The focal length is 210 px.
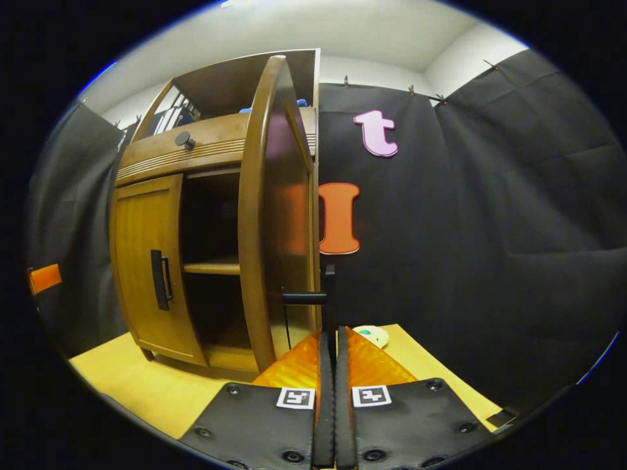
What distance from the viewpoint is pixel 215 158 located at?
0.39m

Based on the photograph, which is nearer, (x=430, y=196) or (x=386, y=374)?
(x=386, y=374)

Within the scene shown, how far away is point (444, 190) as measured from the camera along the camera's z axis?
0.85 meters

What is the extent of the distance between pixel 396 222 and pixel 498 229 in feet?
1.65

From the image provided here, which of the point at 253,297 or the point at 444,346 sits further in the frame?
the point at 444,346

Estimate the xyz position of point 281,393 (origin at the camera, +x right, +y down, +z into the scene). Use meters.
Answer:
(-0.015, 0.071, 0.060)

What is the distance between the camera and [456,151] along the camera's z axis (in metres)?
0.84

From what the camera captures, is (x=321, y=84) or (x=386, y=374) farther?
(x=321, y=84)

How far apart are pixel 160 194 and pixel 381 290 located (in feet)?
2.99

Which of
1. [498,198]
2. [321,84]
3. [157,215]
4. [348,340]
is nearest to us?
[348,340]

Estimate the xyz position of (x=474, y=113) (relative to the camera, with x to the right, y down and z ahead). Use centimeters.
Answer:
(85.5, -77.5, 69.1)

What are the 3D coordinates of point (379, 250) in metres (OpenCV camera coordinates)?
(0.284, 0.075, 0.872)

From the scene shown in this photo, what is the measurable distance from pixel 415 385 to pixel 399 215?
894 mm

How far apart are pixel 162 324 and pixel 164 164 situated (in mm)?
446

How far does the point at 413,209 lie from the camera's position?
86.0cm

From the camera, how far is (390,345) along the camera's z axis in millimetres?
631

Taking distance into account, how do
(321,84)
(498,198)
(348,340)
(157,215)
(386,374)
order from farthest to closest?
(321,84), (498,198), (157,215), (348,340), (386,374)

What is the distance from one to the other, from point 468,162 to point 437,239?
493 mm

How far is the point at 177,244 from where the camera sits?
0.39 m

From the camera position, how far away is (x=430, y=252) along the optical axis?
0.85m

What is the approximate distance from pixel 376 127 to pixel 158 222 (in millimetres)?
987

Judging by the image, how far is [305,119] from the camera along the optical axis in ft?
1.30

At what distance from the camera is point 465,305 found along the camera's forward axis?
76.7cm
